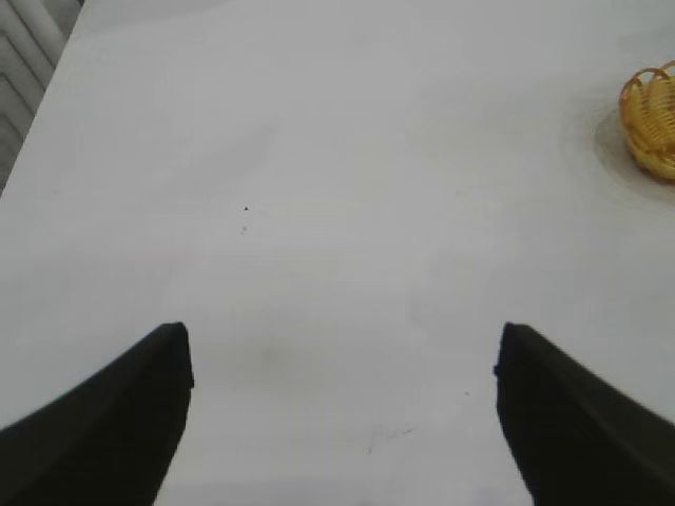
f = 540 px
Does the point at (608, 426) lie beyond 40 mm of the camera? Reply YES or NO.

YES

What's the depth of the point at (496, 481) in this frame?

318 mm

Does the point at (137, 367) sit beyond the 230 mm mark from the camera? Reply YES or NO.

NO

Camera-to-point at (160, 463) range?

107 mm

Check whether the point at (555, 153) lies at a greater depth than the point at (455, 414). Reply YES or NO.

YES

